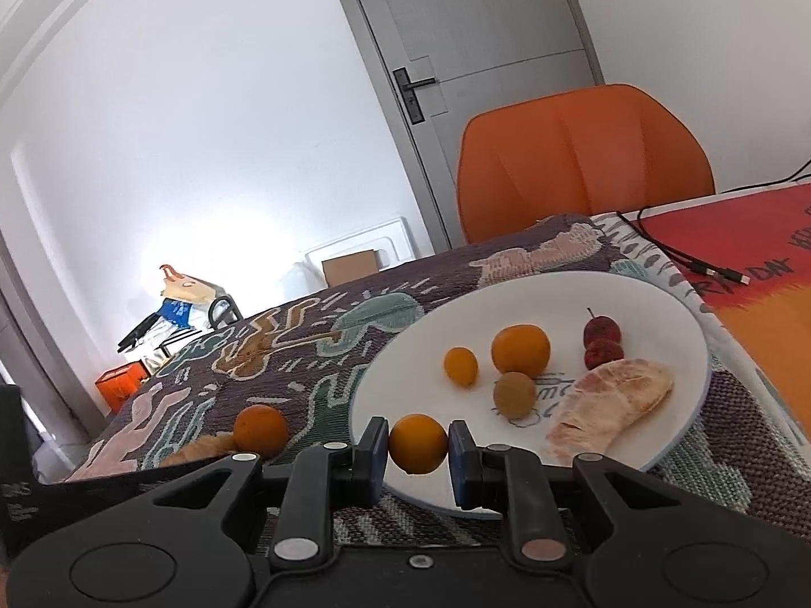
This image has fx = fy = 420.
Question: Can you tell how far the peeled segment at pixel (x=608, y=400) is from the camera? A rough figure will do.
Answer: About 20 centimeters.

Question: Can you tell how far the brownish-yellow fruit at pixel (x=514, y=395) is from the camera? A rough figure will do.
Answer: About 23 centimeters.

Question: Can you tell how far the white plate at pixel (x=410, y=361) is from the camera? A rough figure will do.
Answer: About 29 centimeters.

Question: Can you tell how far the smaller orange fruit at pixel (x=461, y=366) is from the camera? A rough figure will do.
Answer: About 28 centimeters.

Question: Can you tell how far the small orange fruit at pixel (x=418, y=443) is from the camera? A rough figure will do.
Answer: About 12 centimeters.

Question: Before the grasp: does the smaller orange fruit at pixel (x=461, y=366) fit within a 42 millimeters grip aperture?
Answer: Yes.

